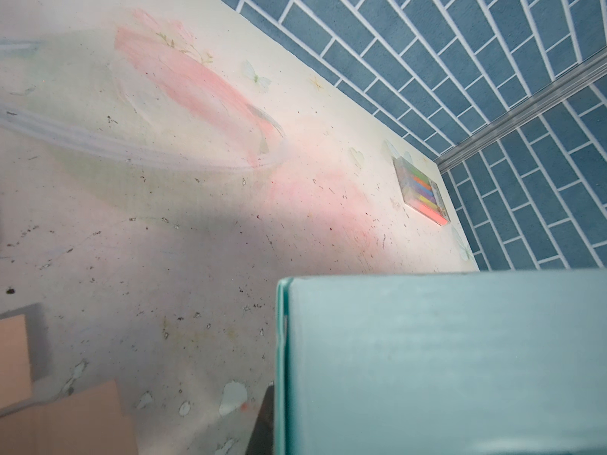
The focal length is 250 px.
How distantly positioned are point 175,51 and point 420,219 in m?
0.462

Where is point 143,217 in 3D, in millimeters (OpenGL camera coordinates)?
(-115, 6, -176)

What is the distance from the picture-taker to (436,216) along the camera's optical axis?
54.4 cm

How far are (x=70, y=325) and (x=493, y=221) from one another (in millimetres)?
828

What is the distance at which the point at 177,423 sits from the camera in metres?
0.137

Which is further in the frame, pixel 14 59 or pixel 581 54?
pixel 581 54

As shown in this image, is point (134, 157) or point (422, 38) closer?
point (134, 157)

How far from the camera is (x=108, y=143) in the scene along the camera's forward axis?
0.602 ft

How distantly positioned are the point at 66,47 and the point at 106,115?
59 mm

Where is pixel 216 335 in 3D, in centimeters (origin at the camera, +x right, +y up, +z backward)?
(-6.3, -7.2, -17.3)

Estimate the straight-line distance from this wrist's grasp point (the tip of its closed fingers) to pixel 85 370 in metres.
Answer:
0.114

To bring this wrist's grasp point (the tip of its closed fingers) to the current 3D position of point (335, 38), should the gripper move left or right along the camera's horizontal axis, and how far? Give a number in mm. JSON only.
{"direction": "right", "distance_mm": 62}

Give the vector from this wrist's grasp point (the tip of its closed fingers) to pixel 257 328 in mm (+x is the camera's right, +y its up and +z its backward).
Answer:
(-29, -17, -107)

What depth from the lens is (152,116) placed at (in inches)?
8.59

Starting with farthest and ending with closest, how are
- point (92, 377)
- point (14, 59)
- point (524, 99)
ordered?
point (524, 99)
point (14, 59)
point (92, 377)

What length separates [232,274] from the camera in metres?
0.203

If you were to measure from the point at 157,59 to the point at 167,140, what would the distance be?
9.3 cm

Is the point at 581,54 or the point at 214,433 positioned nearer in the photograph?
the point at 214,433

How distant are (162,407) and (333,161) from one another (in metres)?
0.339

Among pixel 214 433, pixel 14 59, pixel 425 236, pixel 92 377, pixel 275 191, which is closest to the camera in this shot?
pixel 92 377

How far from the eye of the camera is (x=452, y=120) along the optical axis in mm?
694

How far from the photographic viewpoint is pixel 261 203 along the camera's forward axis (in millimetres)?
258

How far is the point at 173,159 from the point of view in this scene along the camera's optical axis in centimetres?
21.3

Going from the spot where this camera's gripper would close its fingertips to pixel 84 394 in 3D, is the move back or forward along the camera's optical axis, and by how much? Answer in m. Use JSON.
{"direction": "forward", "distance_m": 0.027}

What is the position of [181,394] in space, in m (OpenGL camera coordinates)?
(-0.075, -0.096, -0.145)

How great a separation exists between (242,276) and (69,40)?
0.220 meters

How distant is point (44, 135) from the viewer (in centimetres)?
15.9
